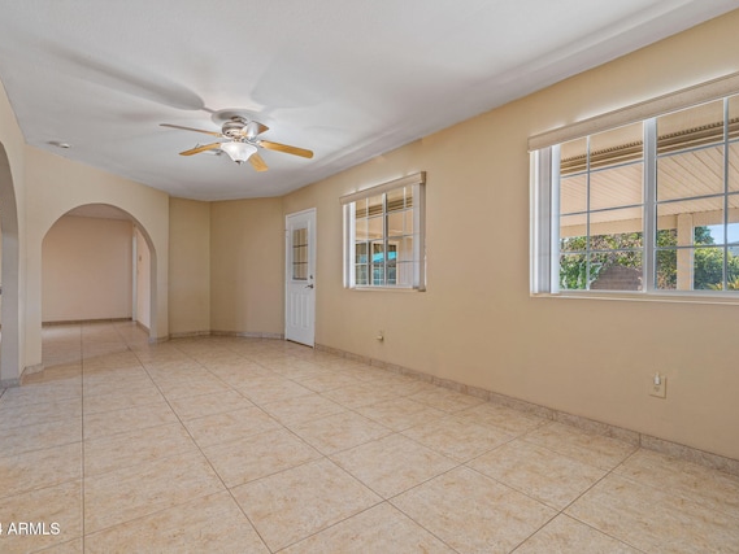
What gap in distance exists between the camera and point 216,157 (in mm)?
4770

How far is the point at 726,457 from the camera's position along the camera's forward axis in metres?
2.10

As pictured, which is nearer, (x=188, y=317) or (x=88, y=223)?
(x=188, y=317)

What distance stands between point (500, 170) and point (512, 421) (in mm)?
2024

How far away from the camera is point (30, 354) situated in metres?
4.40

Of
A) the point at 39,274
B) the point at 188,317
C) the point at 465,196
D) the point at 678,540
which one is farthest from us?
the point at 188,317

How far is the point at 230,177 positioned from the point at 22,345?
308 cm

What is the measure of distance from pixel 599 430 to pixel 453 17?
2803mm

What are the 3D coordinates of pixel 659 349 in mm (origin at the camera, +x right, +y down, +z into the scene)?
(1790, 449, 2353)

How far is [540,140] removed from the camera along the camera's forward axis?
294cm

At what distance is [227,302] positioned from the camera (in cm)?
718

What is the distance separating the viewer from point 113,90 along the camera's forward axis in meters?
3.10

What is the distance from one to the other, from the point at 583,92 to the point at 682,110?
0.64m

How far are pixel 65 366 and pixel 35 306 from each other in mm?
819

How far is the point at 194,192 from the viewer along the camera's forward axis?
6591 mm

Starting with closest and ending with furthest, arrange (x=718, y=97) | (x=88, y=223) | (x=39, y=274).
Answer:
(x=718, y=97)
(x=39, y=274)
(x=88, y=223)

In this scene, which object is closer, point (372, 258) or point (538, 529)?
point (538, 529)

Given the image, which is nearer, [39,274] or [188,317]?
[39,274]

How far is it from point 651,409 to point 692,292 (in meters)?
0.76

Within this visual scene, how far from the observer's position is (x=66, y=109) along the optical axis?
347 cm

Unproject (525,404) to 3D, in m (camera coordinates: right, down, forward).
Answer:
(1.25, 1.02, 3.09)

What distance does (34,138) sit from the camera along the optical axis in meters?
4.16

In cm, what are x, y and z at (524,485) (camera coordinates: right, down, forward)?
(81, 110, 202)
